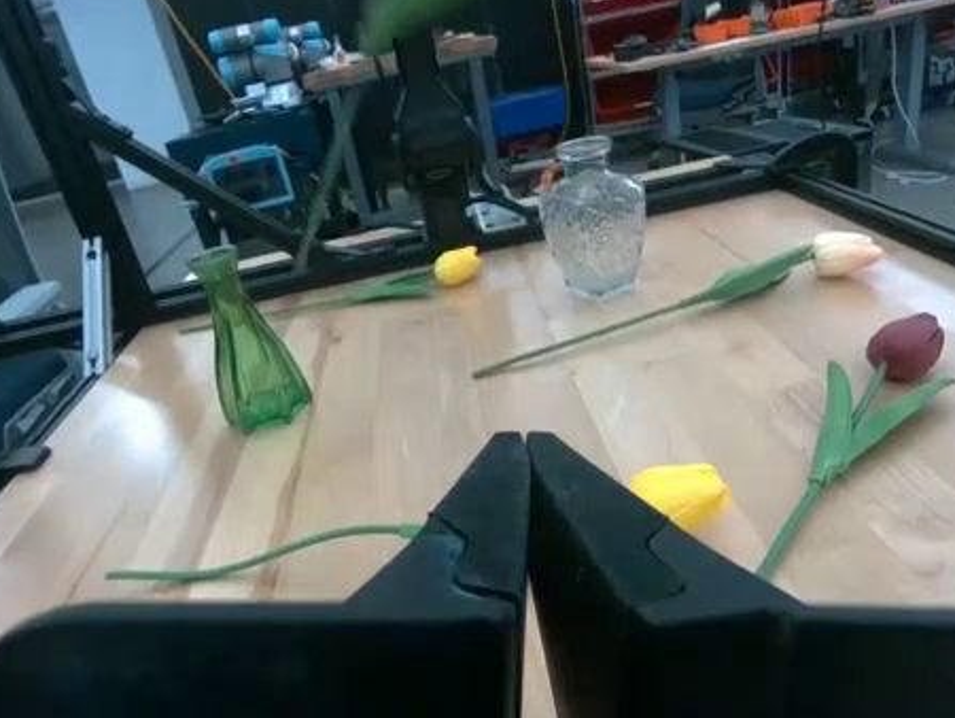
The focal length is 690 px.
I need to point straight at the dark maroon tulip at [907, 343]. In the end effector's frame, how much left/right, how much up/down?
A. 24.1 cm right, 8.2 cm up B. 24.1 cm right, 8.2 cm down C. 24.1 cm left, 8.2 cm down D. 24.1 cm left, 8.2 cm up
B.

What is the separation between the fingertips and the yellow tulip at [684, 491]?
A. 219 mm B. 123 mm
A.

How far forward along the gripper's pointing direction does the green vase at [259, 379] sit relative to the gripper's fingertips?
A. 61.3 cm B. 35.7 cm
B.

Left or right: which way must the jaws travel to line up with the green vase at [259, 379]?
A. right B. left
B.

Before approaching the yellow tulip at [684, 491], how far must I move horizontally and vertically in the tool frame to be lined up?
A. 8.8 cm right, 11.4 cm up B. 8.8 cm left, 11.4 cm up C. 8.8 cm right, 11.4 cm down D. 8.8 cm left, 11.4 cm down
C.

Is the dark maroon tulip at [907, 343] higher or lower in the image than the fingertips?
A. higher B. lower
A.

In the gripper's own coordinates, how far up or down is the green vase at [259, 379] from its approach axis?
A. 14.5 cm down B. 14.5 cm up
A.

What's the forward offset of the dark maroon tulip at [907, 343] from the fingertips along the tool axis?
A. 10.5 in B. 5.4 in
A.

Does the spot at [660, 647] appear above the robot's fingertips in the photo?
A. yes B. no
B.

